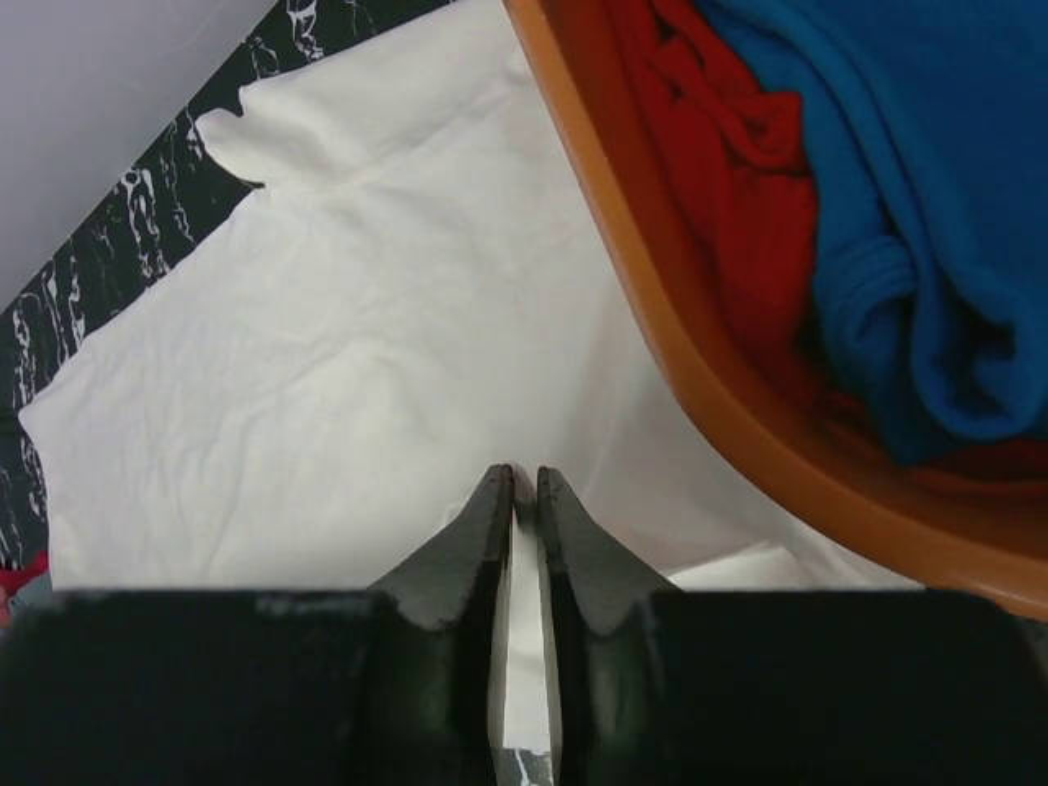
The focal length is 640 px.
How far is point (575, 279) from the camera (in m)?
0.308
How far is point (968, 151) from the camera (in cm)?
11.4
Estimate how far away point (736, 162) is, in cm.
13.2
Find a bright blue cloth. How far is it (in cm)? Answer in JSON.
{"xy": [917, 197], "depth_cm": 10.9}
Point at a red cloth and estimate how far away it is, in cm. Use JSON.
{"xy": [721, 149], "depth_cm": 13.2}
